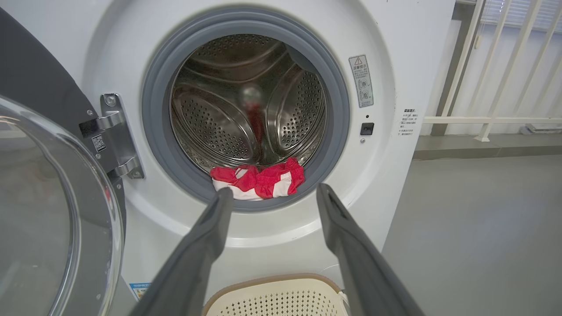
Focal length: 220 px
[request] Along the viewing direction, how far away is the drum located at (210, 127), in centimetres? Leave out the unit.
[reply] 62.2
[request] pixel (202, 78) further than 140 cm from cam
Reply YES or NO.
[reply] NO
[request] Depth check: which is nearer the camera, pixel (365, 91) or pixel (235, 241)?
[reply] pixel (365, 91)
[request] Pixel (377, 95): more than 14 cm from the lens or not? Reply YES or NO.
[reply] YES
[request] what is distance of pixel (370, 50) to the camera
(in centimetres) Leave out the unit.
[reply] 30.0
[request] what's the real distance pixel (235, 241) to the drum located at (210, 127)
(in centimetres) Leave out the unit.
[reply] 34.2
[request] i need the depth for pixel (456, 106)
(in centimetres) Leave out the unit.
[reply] 126.2
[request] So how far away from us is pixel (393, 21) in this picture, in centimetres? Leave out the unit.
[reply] 27.6
